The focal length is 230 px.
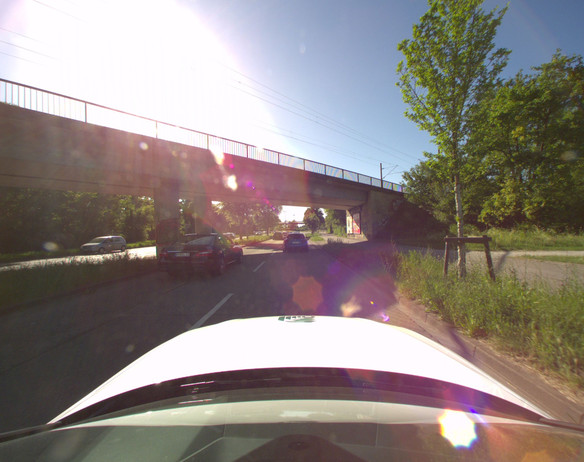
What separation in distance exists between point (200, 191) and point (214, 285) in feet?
38.8

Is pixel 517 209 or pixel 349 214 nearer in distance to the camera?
pixel 517 209

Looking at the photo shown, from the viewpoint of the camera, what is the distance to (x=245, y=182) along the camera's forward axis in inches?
604

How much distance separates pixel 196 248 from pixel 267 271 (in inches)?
122

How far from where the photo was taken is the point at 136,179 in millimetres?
12256

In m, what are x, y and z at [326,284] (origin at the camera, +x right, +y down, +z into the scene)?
(0.98, 1.50, 6.46)

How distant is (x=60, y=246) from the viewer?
2547 cm

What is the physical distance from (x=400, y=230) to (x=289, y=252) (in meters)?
12.0

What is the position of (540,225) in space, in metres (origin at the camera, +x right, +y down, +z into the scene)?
(14.03, -0.30, 12.62)

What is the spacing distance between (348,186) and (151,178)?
16.5 meters

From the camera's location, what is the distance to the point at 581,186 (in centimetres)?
1243

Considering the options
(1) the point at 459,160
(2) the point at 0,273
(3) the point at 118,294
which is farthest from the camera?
(2) the point at 0,273

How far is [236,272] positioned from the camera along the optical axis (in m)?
8.55

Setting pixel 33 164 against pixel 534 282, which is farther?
pixel 33 164

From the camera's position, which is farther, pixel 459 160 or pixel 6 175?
pixel 6 175

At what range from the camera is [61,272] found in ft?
20.6

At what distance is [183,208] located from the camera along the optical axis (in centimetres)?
5693

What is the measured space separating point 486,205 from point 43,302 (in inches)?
812

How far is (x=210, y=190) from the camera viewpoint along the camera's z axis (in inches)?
634

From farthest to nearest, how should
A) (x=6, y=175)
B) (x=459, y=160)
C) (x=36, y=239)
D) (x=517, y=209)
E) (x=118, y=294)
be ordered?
(x=36, y=239) → (x=517, y=209) → (x=6, y=175) → (x=118, y=294) → (x=459, y=160)

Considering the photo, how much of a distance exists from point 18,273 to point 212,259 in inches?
198

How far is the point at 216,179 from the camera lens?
14060 millimetres

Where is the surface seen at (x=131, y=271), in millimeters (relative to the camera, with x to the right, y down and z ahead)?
(-5520, 1369, 7795)
